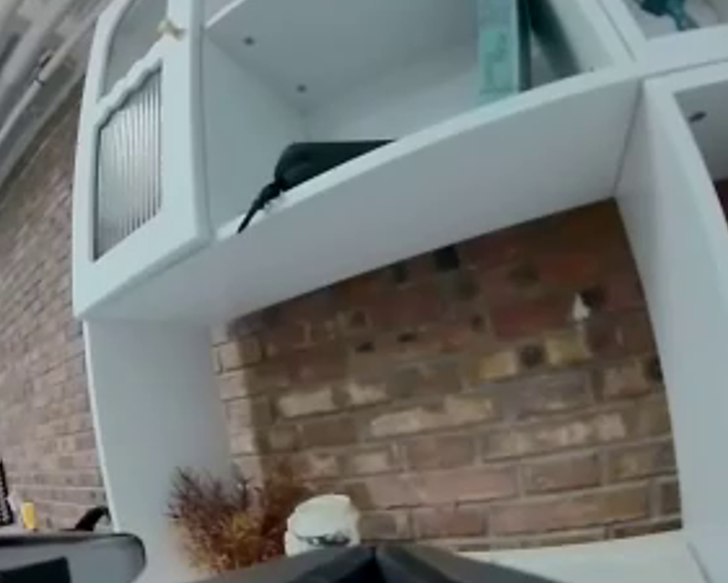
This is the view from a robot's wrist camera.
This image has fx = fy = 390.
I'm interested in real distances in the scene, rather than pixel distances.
Point (501, 485) and point (703, 177) sit about nineteen inches from each other.
Point (685, 400) appears at a camera distance of twelve inches.
Of point (703, 177) and point (501, 485), the one in front from the camera's view is point (703, 177).
The depth at point (682, 221) is nine inches.
The distance between the camera and point (648, 377) comes out to seventeen inches.
The camera is separated from point (705, 555) by ten inches.
